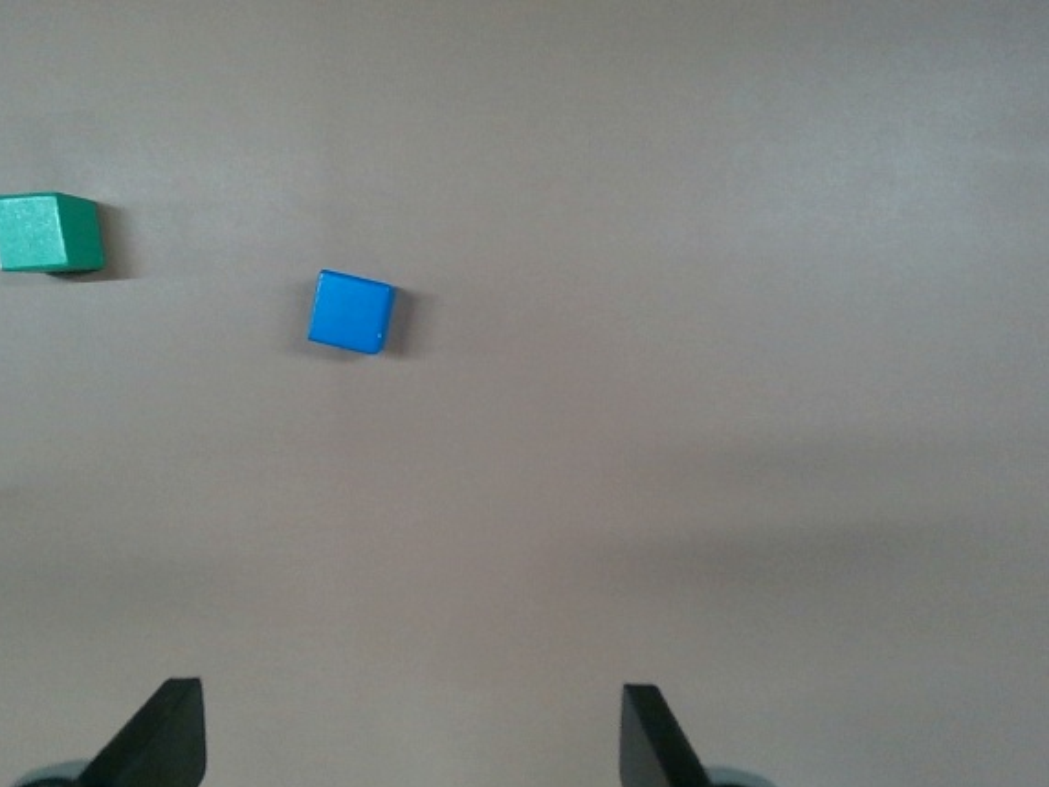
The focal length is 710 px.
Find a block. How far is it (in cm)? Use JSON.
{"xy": [44, 230], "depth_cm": 48.2}
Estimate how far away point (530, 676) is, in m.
0.593
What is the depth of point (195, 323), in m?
0.540
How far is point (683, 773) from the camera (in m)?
0.115
